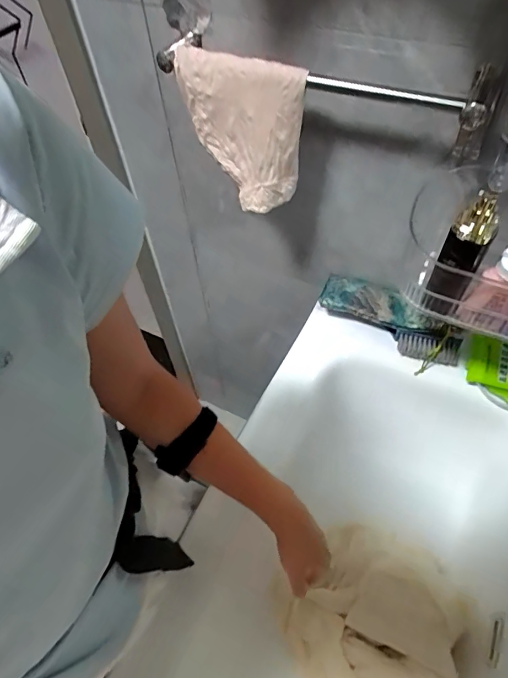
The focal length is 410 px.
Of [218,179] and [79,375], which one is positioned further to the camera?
[218,179]

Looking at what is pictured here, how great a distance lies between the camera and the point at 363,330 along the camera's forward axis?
2.245 feet

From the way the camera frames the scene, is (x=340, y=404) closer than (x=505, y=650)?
No

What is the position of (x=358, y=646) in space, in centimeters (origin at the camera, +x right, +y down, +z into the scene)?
(12.8, 37.5, 50.7)

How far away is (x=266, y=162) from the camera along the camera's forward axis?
21.14 inches

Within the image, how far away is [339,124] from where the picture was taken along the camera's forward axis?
0.527 metres

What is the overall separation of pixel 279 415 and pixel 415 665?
0.353 meters

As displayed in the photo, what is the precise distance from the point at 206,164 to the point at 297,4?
26.2 cm

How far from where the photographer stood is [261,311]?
882mm

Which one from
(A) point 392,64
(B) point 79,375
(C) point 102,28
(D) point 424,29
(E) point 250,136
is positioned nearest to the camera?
(B) point 79,375

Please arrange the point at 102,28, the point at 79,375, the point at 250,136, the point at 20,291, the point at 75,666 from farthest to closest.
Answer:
the point at 102,28 → the point at 250,136 → the point at 75,666 → the point at 79,375 → the point at 20,291

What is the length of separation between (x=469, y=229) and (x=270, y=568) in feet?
1.740

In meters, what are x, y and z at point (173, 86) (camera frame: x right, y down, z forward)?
(-0.116, -0.365, 0.600)

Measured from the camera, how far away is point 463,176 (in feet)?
1.599

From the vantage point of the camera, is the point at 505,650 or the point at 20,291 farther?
the point at 505,650

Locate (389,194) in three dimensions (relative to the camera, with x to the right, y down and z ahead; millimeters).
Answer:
(177, -189, 542)

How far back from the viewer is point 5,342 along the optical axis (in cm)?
20.4

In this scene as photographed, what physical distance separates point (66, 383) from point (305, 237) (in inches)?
20.50

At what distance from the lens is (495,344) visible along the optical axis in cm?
62.2

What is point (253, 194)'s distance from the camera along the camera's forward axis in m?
0.572

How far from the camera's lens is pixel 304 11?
1.519 feet

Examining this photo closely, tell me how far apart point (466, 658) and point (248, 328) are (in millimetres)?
653

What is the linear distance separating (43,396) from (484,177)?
0.502 metres
